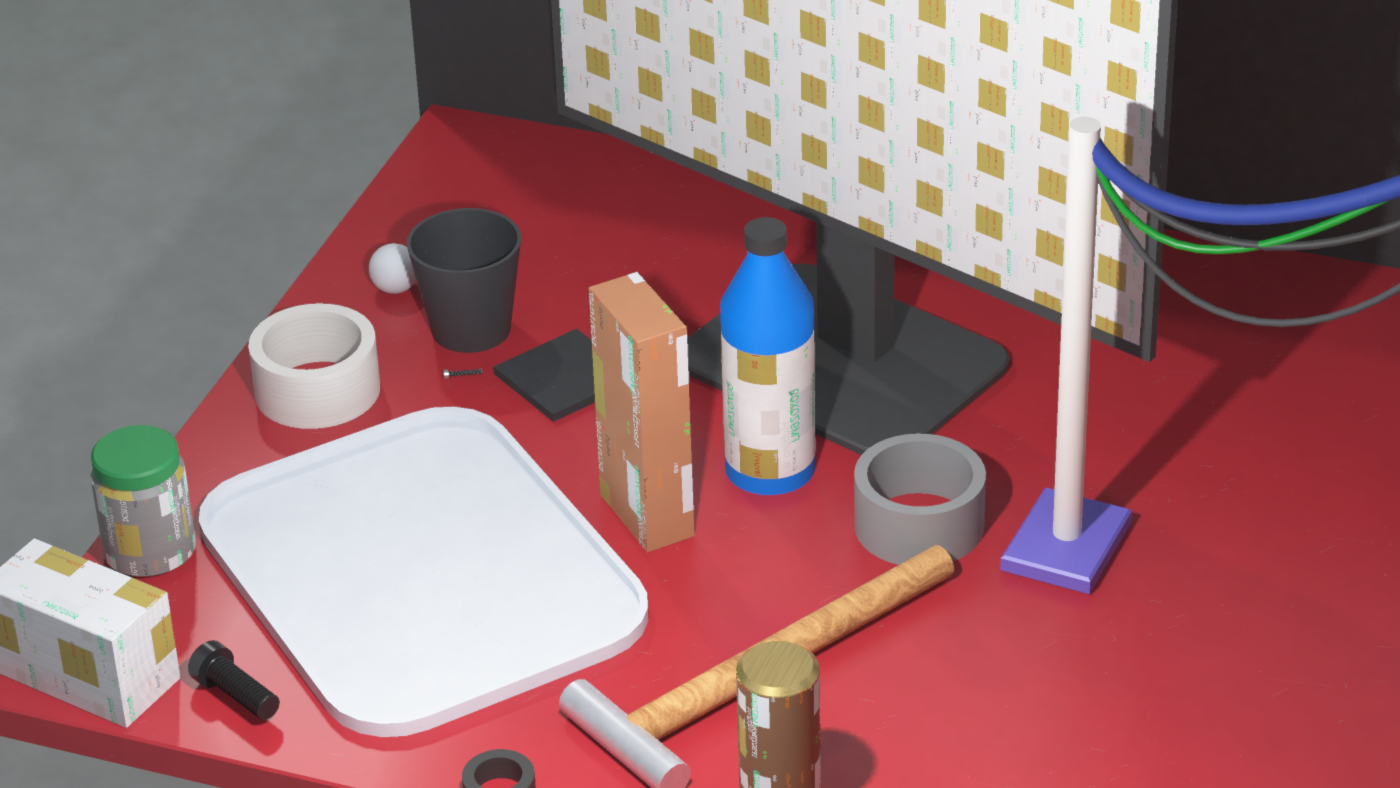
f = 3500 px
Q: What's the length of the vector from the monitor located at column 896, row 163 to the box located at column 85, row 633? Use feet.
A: A straight line from the monitor located at column 896, row 163 to the box located at column 85, row 633 would be 2.2 feet long.
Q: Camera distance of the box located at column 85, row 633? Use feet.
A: The depth at the box located at column 85, row 633 is 7.7 feet.
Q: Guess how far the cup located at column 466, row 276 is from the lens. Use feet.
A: Relative to the camera, the cup located at column 466, row 276 sits at a depth of 8.8 feet.
